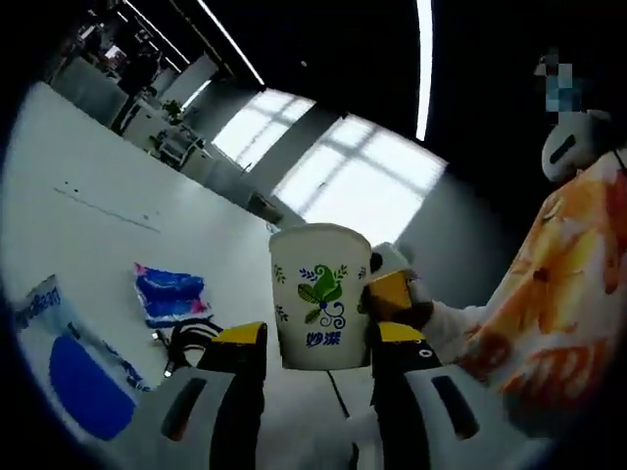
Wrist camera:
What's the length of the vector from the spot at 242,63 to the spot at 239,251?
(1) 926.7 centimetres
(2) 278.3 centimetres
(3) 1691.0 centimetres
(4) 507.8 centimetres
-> (4) 507.8 centimetres
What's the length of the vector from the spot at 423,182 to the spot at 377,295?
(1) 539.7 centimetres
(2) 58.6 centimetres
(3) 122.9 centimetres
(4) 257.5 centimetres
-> (4) 257.5 centimetres
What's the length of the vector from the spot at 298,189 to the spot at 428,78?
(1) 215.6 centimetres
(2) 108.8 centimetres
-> (1) 215.6 centimetres
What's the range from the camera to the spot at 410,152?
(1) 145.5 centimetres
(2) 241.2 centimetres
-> (2) 241.2 centimetres
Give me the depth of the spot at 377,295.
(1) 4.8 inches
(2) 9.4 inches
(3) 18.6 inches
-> (1) 4.8 inches
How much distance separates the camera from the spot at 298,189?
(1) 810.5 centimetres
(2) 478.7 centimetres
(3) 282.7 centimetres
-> (3) 282.7 centimetres
